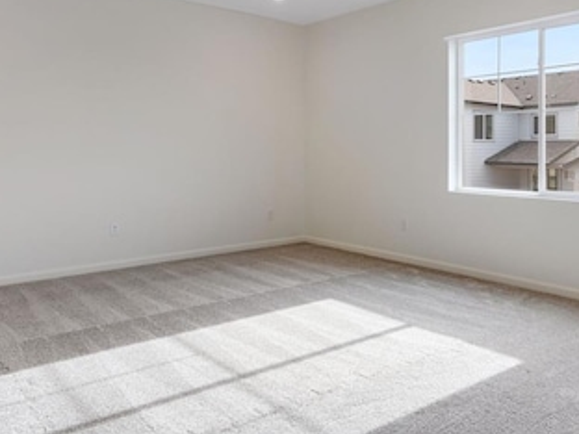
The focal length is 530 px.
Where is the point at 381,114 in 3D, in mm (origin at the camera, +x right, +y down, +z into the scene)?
(968, -1078, 5368)

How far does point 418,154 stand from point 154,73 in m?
2.73

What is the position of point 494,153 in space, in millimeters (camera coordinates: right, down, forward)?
(1845, -570, 4485)

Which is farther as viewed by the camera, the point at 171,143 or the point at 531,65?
the point at 171,143

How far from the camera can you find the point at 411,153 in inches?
200

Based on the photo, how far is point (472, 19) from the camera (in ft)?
14.1

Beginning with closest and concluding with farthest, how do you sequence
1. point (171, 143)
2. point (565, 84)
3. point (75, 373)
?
point (75, 373) < point (565, 84) < point (171, 143)

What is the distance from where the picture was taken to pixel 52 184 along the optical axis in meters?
5.14

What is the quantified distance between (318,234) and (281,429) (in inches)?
166

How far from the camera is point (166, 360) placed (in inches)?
124

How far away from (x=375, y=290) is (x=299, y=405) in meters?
1.93

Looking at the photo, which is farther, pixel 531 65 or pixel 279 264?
pixel 279 264

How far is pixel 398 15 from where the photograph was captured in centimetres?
504

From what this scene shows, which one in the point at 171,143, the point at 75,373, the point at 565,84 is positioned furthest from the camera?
the point at 171,143

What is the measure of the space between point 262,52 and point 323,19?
808 mm

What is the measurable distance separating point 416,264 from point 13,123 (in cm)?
373

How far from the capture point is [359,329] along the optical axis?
11.3ft

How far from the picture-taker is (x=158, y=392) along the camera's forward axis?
9.07ft

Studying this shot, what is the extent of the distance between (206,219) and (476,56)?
3.26m

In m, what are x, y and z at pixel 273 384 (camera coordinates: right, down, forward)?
(-0.05, 0.79, 2.75)

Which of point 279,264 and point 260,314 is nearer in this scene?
point 260,314

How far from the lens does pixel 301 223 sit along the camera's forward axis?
21.7ft

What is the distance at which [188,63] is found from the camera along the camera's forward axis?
221 inches
